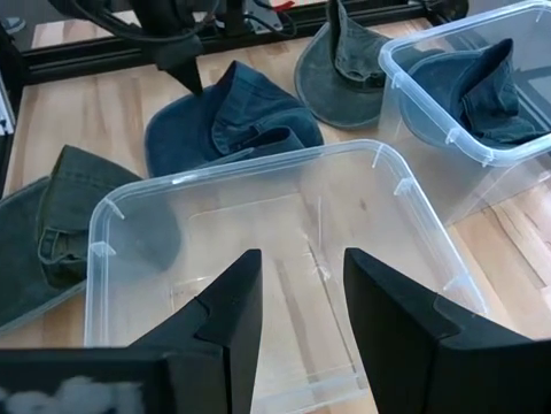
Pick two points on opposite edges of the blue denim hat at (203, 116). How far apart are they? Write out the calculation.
True size ≈ 21.5 cm
Edges: (146, 128), (297, 99)
Apparent size = √((297 − 146)² + (128 − 99)²) = 154 px
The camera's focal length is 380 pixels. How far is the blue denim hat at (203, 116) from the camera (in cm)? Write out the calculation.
Depth = focal length × true size / apparent size = 380 × 21.5 / 154 = 53.1 cm
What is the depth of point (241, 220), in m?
0.368
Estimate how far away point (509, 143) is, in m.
0.474
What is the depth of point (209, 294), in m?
0.077
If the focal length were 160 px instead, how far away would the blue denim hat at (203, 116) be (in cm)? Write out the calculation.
Depth = focal length × true size / apparent size = 160 × 21.5 / 154 = 22.3 cm
